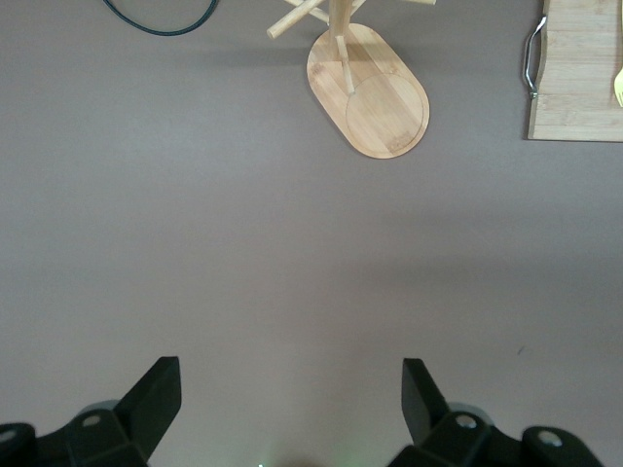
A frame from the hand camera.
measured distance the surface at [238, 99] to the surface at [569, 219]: 57.5 centimetres
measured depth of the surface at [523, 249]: 62.8 centimetres
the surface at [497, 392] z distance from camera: 67.4 centimetres
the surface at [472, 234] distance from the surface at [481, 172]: 10.2 centimetres
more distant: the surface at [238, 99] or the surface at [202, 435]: The surface at [202, 435]
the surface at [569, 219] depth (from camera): 61.7 centimetres
